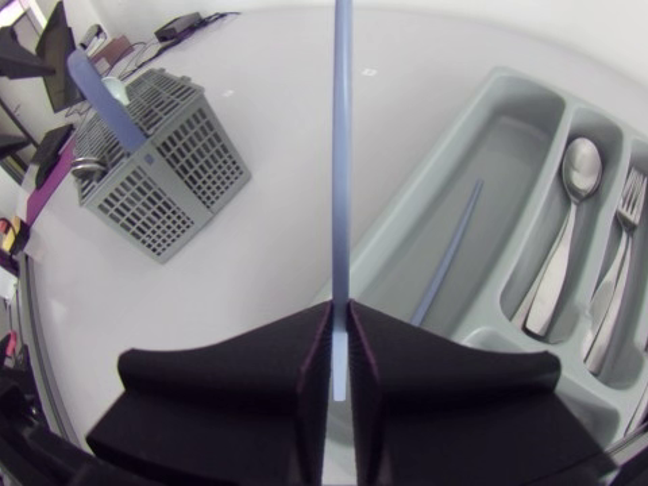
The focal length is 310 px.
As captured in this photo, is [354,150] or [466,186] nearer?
[466,186]

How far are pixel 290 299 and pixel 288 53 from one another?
0.449 m

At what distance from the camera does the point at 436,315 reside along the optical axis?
0.663ft

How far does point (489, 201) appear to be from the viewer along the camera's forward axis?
0.232 meters

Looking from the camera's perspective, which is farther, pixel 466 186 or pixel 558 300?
pixel 466 186

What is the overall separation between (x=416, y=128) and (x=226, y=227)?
222 mm

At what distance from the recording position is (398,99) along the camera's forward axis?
32.9cm

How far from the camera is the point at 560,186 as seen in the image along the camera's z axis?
0.214 m

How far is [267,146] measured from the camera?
0.343 metres

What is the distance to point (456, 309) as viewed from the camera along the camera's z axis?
0.652ft

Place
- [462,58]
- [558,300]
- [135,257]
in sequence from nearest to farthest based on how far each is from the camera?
1. [558,300]
2. [135,257]
3. [462,58]

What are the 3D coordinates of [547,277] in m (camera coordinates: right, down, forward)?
(0.165, 0.028, 0.183)

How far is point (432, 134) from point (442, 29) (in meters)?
0.298

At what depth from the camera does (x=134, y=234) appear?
25.1cm

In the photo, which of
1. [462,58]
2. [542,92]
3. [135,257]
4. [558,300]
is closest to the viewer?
[558,300]

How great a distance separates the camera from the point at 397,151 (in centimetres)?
28.8

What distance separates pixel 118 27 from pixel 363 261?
251.1cm

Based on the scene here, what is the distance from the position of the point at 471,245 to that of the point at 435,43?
1.173 feet

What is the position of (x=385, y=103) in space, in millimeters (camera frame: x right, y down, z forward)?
(71, -165, 331)

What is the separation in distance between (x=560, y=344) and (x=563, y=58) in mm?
462

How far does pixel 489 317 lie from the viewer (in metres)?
0.151

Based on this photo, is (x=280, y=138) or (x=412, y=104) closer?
(x=412, y=104)

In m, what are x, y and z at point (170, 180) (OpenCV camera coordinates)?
(-0.135, -0.053, 0.241)
